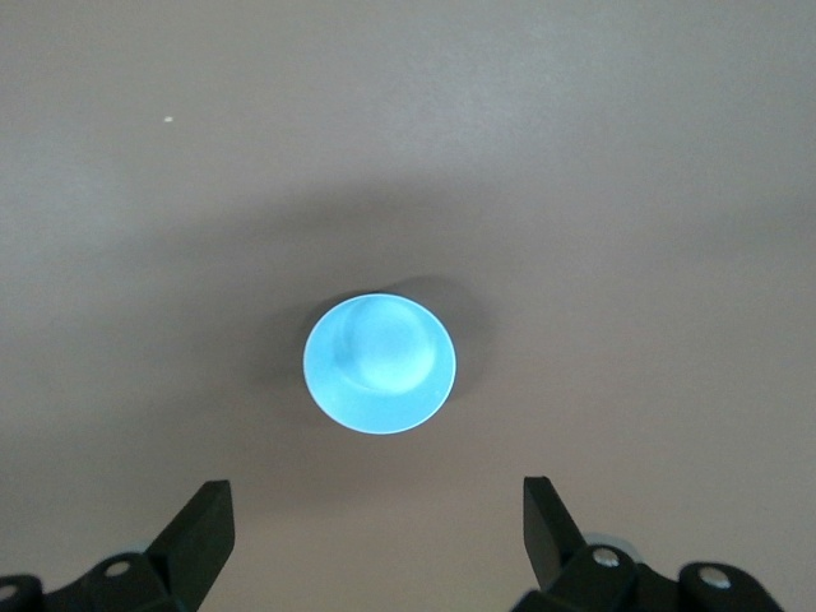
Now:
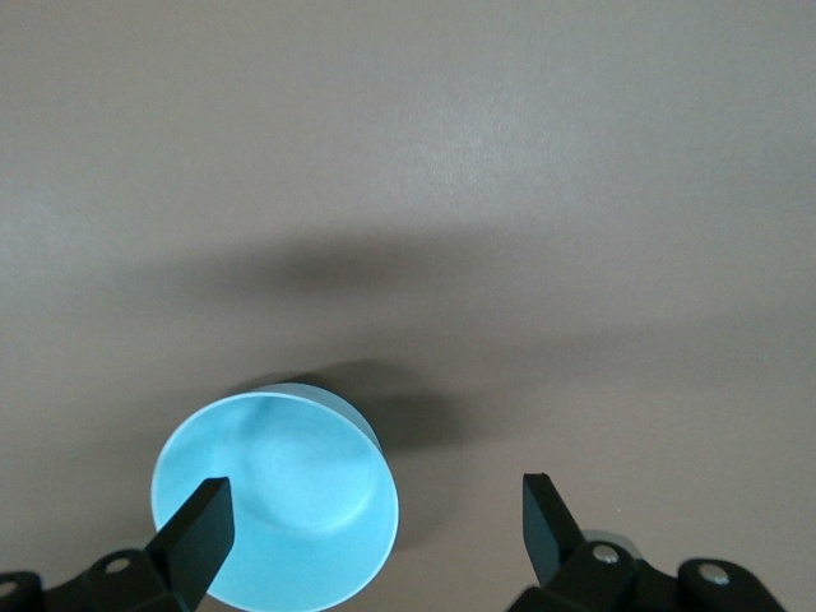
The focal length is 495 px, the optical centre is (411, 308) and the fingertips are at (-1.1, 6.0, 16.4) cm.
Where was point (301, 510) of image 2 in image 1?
[386, 378]
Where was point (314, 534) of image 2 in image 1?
[394, 392]
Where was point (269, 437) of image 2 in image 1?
[363, 332]
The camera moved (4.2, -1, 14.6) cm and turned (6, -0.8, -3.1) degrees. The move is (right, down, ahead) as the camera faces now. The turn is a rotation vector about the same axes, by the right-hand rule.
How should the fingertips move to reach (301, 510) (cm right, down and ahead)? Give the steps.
Same point in image 1: (386, 378)
Lens distortion: small
Without the rotation = (386, 378) rotated by (-6, 0.8, 3.1) degrees = (387, 430)
Parallax in x = 387 - 301 = 86 px
Pixels from centre = 387 - 411 = -24 px
Depth = (focal length * move right - pixels from centre * move ahead) / parallax = (495 * 4.2 - (-24) * 14.6) / 86 = (2079 - (-350.4)) / 86 = 2429.4 / 86 = 28.2 cm
Right of the camera: about -6.3 cm
Down from the camera: about 11.7 cm
Offset = (right, down, depth) - fingertips = (-6.3, 11.7, 28.2) - (-1.1, 6.0, 16.4) = (-5.2, 5.7, 11.8) cm
Is that point where the fingertips would close? no
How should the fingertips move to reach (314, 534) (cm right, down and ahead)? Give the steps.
Same point in image 1: (394, 392)
Lens distortion: small
Without the rotation = (394, 392) rotated by (-6, 0.8, 3.1) degrees = (395, 446)
Parallax in y = 446 - 534 = -88 px
Pixels from centre = 446 - 308 = 138 px
Depth = (focal length * move down - pixels from centre * move ahead) / parallax = (495 * (-1) - 138 * 14.6) / (-88) = (-495 - 2014.8) / (-88) = -2509.8 / (-88) = 28.5 cm
Right of the camera = (x - centre x) * depth / focal length = (314 - 411) * 28.5 / 495 = -5.6 cm
Down from the camera = (y - centre y) * depth / focal length = (534 - 308) * 28.5 / 495 = 13.0 cm
Offset = (right, down, depth) - fingertips = (-5.6, 13.0, 28.5) - (-1.1, 6.0, 16.4) = (-4.5, 7.0, 12.1) cm
Is that point where the fingertips would close? no
